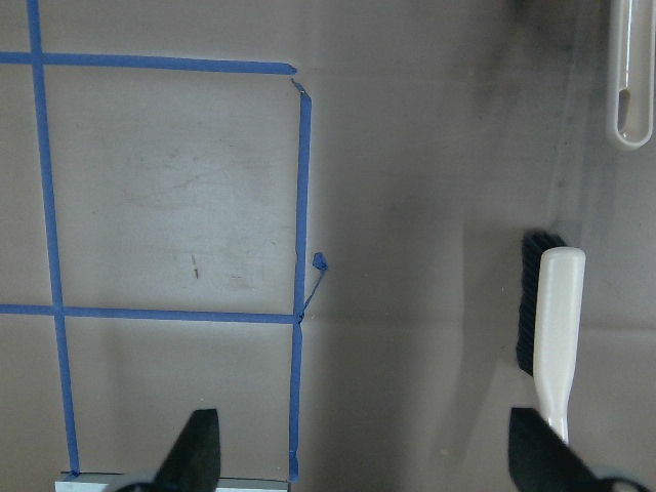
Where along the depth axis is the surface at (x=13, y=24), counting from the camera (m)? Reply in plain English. In camera coordinates, the surface at (x=13, y=24) has a depth of 0.413 m.
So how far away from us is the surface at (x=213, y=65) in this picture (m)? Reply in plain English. The surface at (x=213, y=65) lies at roughly 0.424 m from the camera.
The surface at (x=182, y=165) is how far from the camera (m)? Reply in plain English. The scene depth at the surface at (x=182, y=165) is 0.445 m.
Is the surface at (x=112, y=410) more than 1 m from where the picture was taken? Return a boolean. false
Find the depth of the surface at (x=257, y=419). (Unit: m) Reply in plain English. The estimated depth of the surface at (x=257, y=419) from the camera is 0.508 m.
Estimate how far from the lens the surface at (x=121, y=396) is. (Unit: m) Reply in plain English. The surface at (x=121, y=396) lies at roughly 0.499 m from the camera.
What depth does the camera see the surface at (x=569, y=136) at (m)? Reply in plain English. From where the picture was taken, the surface at (x=569, y=136) is about 0.443 m away.
